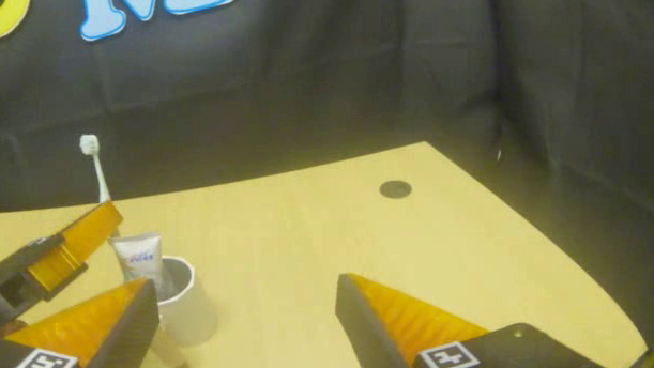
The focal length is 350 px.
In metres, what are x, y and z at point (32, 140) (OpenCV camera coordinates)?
(-0.639, -0.086, 0.545)

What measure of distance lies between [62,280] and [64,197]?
2.046ft

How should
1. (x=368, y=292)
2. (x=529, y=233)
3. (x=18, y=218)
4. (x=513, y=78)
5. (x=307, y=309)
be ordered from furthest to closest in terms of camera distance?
(x=513, y=78) > (x=18, y=218) > (x=529, y=233) > (x=307, y=309) > (x=368, y=292)

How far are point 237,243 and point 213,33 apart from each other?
422 mm

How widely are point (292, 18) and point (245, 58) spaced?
124 mm

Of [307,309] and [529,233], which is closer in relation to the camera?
[307,309]

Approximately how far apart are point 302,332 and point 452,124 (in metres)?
0.593

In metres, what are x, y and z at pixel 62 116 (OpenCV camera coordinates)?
(-0.543, -0.146, 0.544)

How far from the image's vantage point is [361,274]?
1.278ft

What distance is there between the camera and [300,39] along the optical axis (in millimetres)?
586

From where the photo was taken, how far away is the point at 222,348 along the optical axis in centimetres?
30.0

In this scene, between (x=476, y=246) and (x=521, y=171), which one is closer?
(x=476, y=246)

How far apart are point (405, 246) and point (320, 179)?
0.223m

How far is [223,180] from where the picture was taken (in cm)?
68.5

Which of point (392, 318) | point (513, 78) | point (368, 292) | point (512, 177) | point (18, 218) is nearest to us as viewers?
point (392, 318)

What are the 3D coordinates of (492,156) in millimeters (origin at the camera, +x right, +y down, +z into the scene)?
(416, -59, 780)

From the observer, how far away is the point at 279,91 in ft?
2.056

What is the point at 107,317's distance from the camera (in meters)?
0.098

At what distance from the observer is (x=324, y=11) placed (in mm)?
569

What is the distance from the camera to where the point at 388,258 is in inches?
16.04

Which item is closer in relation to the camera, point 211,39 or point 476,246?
point 476,246

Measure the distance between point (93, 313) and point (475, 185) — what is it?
0.528 metres

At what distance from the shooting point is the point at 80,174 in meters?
0.608
